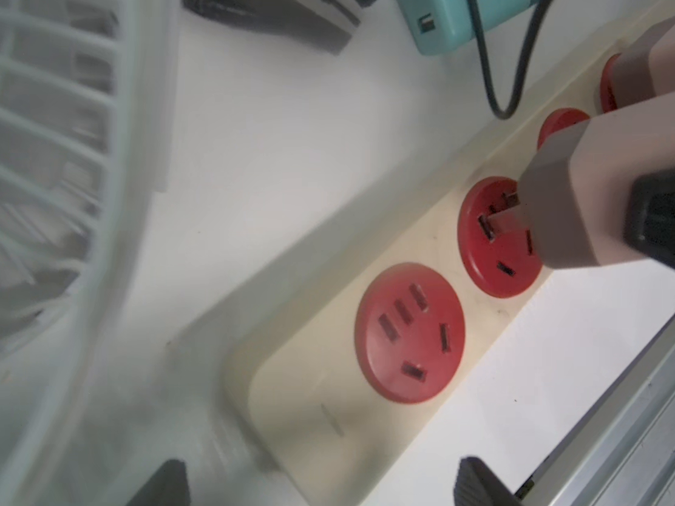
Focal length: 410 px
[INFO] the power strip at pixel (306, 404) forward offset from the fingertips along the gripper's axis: 1.4 centimeters
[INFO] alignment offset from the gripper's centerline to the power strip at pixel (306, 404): 0.4 centimeters left and 0.6 centimeters up
